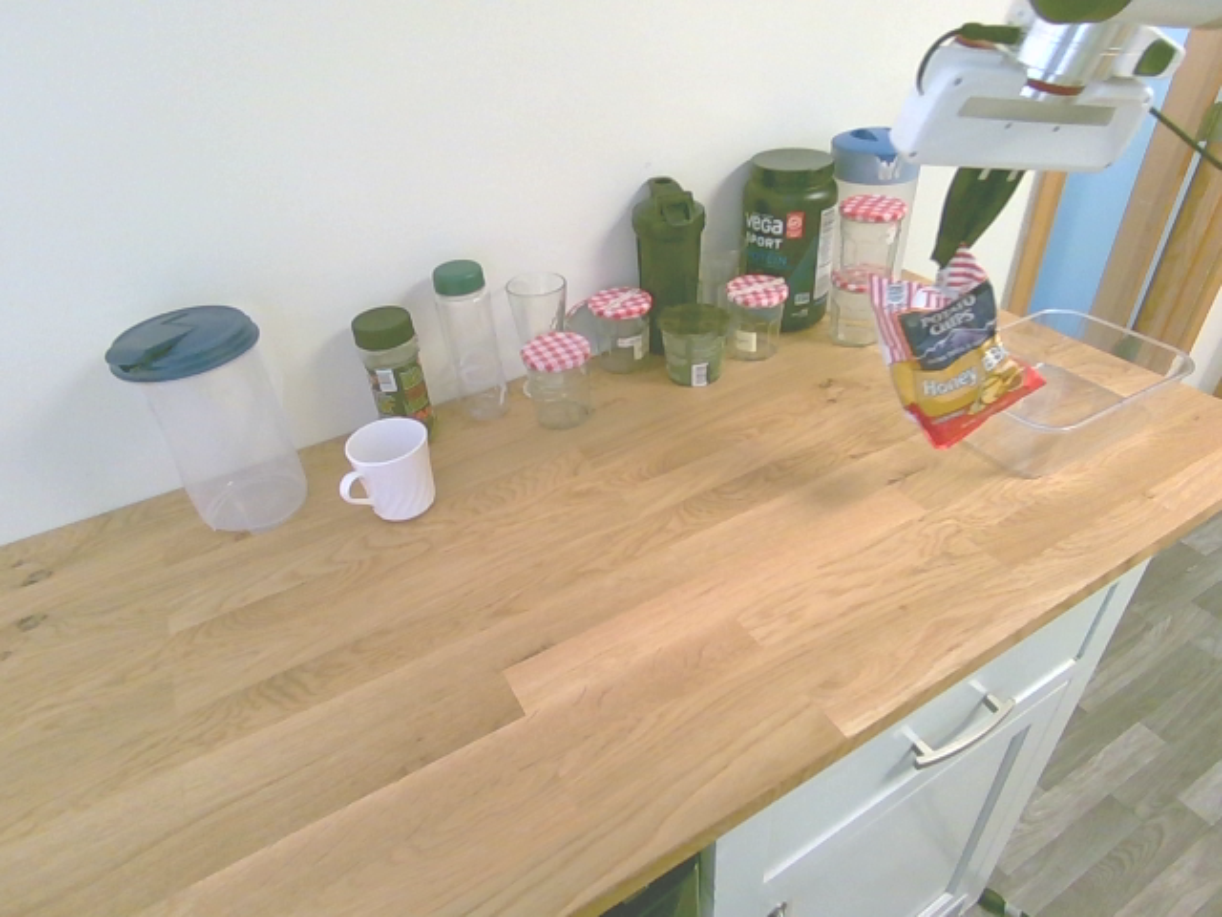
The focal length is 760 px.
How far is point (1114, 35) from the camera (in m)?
0.510
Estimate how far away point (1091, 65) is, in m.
0.522
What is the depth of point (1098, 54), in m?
0.517
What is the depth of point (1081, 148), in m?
0.599
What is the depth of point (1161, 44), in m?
0.534
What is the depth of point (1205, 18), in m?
0.431
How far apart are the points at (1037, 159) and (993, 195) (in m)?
0.039
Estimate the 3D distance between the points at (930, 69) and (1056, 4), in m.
0.133
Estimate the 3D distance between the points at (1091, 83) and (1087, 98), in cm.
1.8
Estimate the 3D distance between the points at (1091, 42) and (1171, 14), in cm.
9.4
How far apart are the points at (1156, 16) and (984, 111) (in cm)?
14.3
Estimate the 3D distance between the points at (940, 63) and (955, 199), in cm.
12.6
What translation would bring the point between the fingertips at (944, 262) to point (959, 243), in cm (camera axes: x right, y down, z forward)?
0.1, -1.0, -2.7
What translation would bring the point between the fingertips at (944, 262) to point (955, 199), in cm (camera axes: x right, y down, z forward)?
-1.2, -4.0, -4.9
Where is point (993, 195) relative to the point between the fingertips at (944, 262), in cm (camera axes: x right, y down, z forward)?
1.6, -4.1, -5.6
